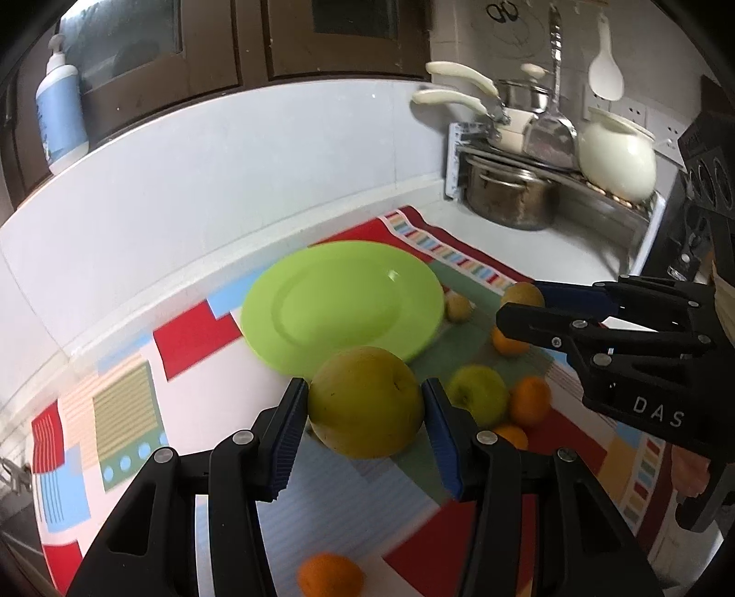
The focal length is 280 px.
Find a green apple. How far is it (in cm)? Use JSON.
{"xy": [366, 405], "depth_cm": 9.6}
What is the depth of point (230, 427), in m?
0.21
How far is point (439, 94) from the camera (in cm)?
34.1
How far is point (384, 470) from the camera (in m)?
0.18
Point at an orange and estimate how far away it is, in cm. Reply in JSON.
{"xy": [529, 407], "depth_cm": 17.7}
